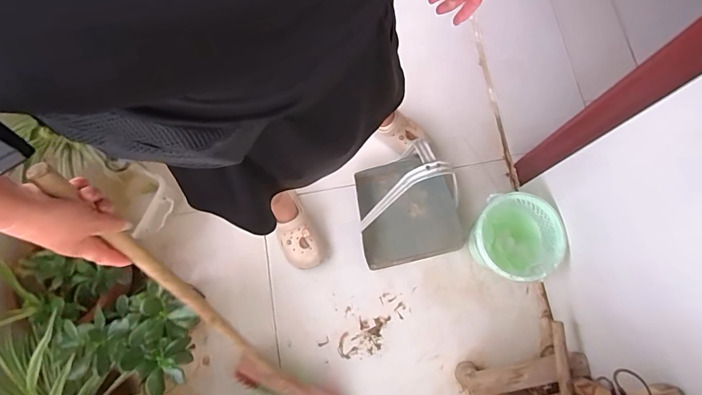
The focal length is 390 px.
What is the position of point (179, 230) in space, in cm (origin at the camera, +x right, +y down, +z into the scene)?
(-49.7, 9.4, 118.9)

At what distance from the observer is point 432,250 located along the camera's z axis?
1175 mm

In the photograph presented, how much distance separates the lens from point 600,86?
1.243 meters

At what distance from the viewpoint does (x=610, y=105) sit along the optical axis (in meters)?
0.857

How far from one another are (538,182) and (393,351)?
643 millimetres

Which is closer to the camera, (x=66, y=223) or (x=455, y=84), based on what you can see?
(x=66, y=223)

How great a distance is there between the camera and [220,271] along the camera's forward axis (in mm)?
1188

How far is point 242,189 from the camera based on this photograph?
578mm

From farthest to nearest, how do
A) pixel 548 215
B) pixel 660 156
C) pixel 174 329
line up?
pixel 548 215 → pixel 174 329 → pixel 660 156

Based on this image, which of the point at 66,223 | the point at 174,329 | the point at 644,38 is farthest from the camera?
the point at 644,38

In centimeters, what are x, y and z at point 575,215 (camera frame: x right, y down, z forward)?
(56.0, 4.6, 95.3)

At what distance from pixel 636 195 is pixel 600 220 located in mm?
121

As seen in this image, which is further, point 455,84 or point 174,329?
point 455,84

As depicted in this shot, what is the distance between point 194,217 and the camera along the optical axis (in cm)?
120.5

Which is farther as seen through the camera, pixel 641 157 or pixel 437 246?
pixel 437 246

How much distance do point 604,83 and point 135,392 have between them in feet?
5.552

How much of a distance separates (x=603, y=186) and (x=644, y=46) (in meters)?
0.769

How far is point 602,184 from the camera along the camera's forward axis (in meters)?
0.863

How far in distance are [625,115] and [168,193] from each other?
1.135m

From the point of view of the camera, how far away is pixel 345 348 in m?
1.163

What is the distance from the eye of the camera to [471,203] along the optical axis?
1.218m

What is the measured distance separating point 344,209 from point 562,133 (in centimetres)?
64.7

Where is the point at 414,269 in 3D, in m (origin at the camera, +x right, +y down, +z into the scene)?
(0.193, 0.214, 1.180)
